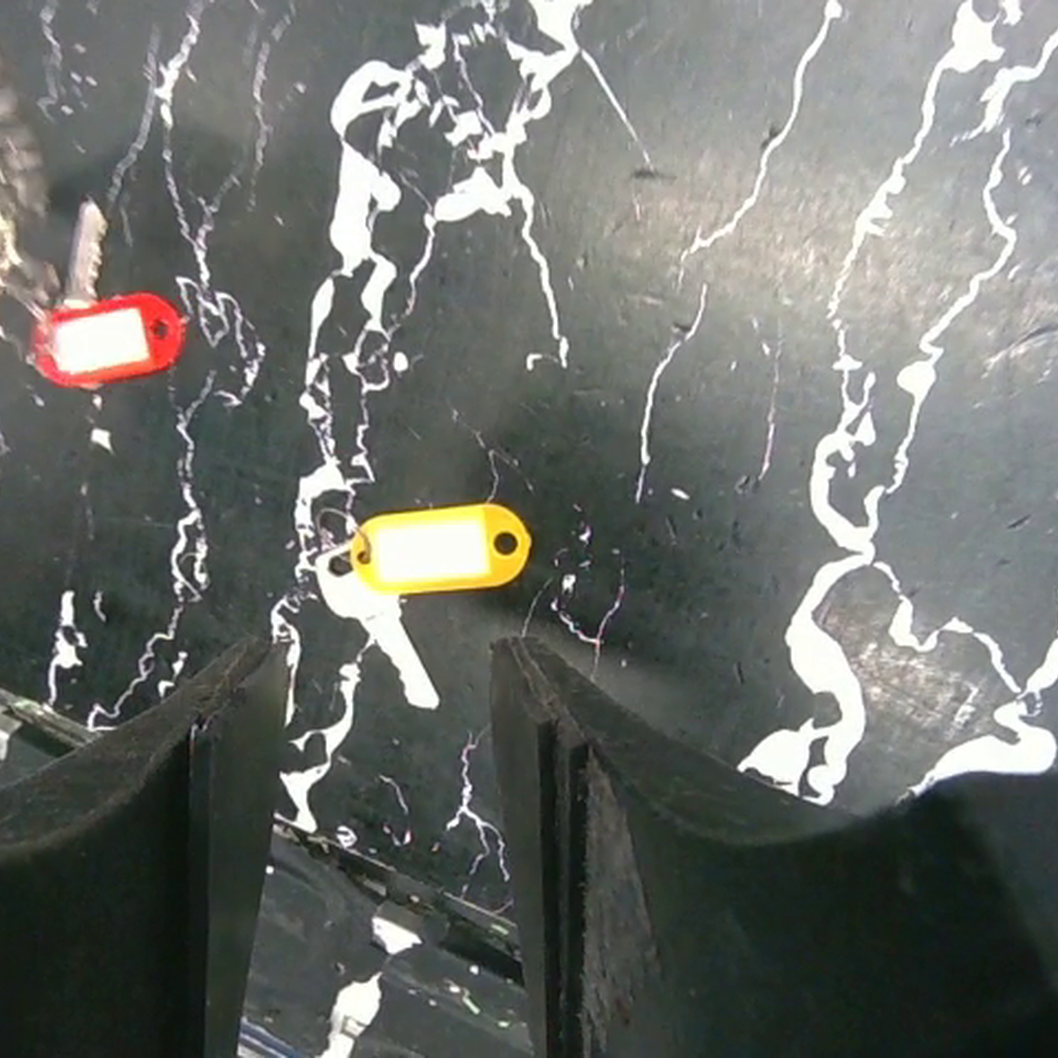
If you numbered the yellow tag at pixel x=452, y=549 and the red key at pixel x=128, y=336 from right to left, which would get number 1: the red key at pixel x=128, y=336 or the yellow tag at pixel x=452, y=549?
The yellow tag
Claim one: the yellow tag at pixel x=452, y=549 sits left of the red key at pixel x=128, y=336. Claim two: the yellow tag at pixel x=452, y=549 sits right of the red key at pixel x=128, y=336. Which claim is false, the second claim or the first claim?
The first claim
